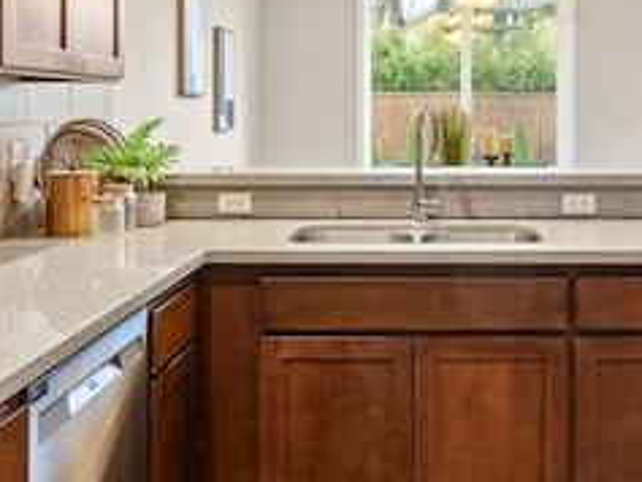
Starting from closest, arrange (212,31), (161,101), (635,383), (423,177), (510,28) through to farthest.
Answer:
(635,383), (423,177), (161,101), (212,31), (510,28)

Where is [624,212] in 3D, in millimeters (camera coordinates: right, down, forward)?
(984, -87, 3341)

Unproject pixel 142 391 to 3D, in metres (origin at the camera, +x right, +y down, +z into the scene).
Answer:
(-0.37, 0.31, 2.38)

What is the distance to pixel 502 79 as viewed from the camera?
24.2ft

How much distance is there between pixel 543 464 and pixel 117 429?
3.73 ft

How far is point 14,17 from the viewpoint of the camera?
7.66 ft

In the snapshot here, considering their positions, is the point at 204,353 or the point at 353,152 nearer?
the point at 204,353

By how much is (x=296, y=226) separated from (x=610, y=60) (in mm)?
4504

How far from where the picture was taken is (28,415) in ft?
5.78

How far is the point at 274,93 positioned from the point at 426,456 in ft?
16.1

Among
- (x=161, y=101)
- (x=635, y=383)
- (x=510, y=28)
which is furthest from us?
(x=510, y=28)

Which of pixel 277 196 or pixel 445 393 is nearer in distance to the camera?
pixel 445 393

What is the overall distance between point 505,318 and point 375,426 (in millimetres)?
437

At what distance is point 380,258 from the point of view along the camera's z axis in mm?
2750

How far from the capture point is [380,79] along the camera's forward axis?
745 cm

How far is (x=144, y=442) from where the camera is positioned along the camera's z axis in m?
2.40

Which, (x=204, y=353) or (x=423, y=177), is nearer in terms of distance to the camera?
(x=204, y=353)

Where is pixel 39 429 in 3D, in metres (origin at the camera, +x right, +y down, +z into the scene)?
(-0.43, 0.29, 1.80)

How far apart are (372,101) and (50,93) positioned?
13.8 feet

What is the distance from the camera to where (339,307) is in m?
2.79

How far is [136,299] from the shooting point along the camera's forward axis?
2.25m

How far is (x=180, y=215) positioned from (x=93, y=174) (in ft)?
1.53

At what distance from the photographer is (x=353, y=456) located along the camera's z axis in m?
2.84
